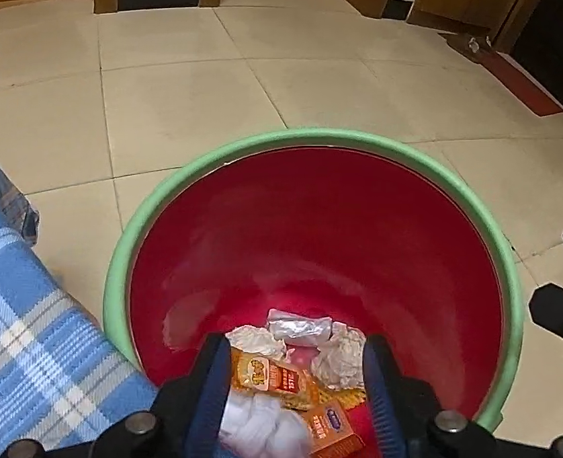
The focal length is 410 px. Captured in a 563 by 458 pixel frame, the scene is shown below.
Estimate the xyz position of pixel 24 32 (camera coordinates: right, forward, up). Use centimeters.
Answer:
(-100.6, 124.8, 76.3)

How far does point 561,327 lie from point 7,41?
1.747m

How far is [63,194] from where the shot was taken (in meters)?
0.860

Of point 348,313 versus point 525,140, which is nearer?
point 348,313

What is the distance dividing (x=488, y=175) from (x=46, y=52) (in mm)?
1598

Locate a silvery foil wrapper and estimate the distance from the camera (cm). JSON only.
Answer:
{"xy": [299, 325], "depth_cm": 43.3}

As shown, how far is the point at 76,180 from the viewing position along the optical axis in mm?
894

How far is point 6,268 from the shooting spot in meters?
0.152

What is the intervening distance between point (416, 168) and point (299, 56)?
4.386 feet

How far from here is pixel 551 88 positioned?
2.049 metres

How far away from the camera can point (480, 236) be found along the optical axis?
0.836 feet

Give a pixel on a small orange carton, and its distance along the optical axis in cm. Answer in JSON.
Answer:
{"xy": [334, 433], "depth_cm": 35.0}

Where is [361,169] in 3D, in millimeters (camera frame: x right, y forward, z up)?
(59, 301, 45)

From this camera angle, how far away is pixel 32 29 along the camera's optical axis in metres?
1.269

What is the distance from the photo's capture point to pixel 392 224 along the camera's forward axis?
323 mm

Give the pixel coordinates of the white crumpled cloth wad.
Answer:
(264, 430)

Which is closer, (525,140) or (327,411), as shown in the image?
(327,411)

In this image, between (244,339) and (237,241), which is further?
(244,339)

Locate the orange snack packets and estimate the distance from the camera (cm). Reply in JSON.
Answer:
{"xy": [271, 377], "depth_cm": 37.6}

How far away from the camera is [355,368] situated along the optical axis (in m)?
0.379

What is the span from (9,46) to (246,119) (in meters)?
0.983
